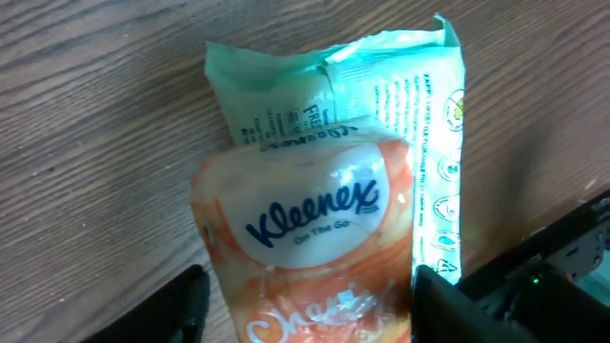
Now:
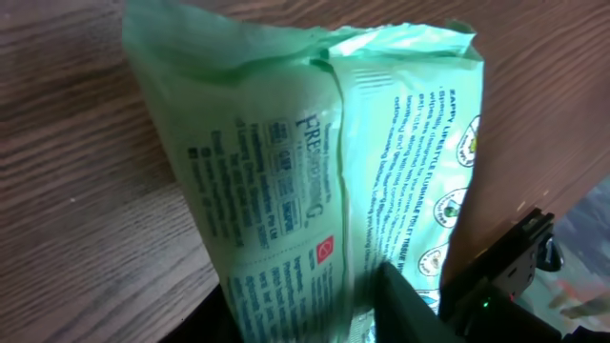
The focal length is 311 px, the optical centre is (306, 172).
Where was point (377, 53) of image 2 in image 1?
[368, 54]
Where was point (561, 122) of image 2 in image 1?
out of view
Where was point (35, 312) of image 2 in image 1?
[147, 246]
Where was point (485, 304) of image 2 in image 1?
[535, 280]
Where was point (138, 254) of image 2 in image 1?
hidden
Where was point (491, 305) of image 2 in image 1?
[542, 282]
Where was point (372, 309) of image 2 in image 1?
on the gripper
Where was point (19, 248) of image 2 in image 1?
[136, 200]
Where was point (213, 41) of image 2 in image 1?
[254, 58]
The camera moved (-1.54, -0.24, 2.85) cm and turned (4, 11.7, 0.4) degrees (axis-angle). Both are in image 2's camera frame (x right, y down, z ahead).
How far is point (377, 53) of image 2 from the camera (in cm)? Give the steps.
Same point in image 1: (368, 54)
Lens distortion: small
Corrected for the turn = (368, 54) rotated by (-4, -11.7, -0.4) degrees = (302, 80)
Shift in x = 302 − 377 = -75 px
Pixels from centre = 302 − 306 = -4 px
Depth = (focal length × move right − pixels from centre × move ahead) ÷ shift = (311 × (-1.54) − (-4) × 2.85) ÷ (-75) = (-478.94 − (-11.4)) ÷ (-75) = -467.54 ÷ (-75) = 6.2 cm
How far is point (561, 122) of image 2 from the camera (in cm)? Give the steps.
Same point in image 1: out of view, so can't triangulate
Estimated depth ≈ 33.3 cm
